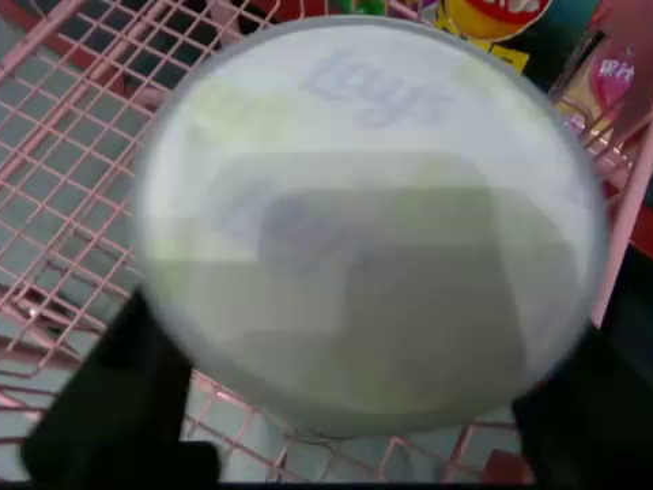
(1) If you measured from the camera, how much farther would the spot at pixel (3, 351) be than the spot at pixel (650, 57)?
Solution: Close to 2.7 in.
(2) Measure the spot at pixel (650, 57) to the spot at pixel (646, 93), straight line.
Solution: I'd say 1.0 in.
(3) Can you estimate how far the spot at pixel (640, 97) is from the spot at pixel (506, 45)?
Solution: 3.3 in
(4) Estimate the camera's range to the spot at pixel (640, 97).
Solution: It's 8.0 in away.
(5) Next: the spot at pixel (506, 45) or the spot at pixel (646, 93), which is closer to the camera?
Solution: Pretty sure it's the spot at pixel (506, 45).
